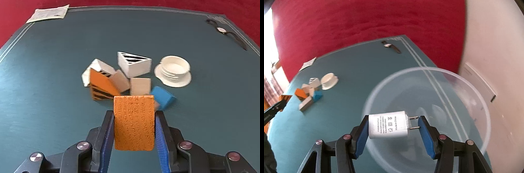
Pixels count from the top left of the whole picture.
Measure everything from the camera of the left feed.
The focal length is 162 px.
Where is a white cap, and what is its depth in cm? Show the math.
Position in the image: (173, 71)
Edge pixels: (154, 71), (190, 71)
Apparent span = 190 - 154 = 36 px
Physical span ≈ 6.3 cm
Distance from the camera = focal length × physical span / apparent span = 162 × 6.3 / 36 = 28.4 cm
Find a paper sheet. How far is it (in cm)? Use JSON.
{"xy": [49, 13], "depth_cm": 47.4}
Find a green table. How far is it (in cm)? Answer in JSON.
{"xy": [31, 85], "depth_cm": 24.2}
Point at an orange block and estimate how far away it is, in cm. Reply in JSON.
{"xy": [134, 122], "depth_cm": 10.8}
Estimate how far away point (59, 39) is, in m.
0.359
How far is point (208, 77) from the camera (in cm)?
28.6
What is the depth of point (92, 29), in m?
0.404
